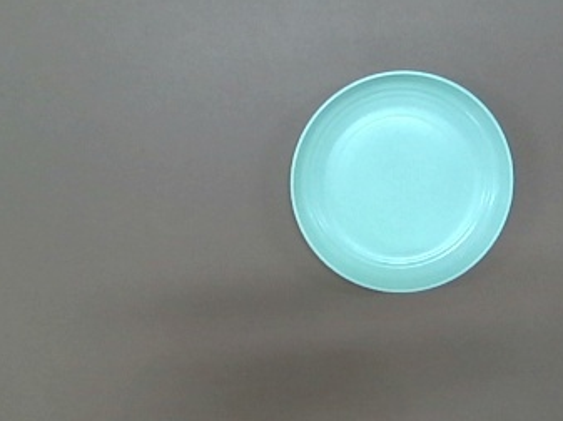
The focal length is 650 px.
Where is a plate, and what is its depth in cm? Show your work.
Position in the image: (403, 161)
Opposite edges: (291, 181), (512, 181)
Span in pixels = 512 - 291 = 221 px
True span ~ 19.6 cm
Depth = focal length * true span / span in pixels = 650 * 19.6 / 221 = 57.6 cm
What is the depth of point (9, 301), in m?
0.613
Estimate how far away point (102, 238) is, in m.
0.604
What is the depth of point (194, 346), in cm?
62.0
